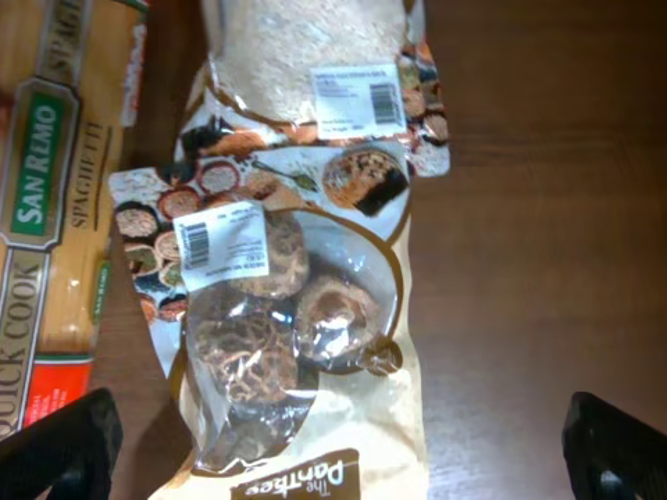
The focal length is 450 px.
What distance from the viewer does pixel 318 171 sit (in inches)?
9.58

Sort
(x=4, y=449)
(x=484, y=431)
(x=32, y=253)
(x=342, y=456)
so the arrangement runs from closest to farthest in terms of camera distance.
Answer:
(x=4, y=449) → (x=32, y=253) → (x=342, y=456) → (x=484, y=431)

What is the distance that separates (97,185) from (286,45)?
121mm

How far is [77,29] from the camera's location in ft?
0.715

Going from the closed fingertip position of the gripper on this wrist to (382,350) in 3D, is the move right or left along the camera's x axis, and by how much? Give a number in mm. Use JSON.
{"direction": "right", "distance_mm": 25}

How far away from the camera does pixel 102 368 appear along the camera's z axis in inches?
9.67

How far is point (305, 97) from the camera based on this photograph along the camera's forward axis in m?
0.243

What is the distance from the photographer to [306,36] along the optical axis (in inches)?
9.45

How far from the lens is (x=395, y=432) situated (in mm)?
247

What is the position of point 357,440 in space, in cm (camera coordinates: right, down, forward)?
(1.3, 10.2, 24.0)

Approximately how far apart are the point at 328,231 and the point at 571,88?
19.3 centimetres

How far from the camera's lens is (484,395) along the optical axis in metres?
0.277

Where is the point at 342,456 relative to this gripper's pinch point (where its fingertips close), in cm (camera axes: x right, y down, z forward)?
(0.3, 7.6, 14.7)

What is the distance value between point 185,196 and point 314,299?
0.283 feet

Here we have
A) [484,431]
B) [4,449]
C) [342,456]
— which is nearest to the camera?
[4,449]

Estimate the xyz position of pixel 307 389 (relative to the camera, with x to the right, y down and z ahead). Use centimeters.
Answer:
(-1.3, 7.1, 22.9)

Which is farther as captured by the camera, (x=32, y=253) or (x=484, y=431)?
(x=484, y=431)

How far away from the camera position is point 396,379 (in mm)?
248

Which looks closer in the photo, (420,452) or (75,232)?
(75,232)

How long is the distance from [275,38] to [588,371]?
0.277 metres

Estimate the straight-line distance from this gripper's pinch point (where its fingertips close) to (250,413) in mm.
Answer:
143

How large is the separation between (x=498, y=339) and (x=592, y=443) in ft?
0.668

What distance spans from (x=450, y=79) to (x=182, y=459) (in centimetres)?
27.3

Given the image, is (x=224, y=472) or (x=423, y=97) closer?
(x=224, y=472)

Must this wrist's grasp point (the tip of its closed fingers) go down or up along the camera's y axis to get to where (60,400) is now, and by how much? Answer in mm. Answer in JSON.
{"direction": "down", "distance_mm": 37}

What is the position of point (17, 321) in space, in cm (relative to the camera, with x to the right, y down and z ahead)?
(-14.6, 3.3, 21.0)

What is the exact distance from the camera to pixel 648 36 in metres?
0.300
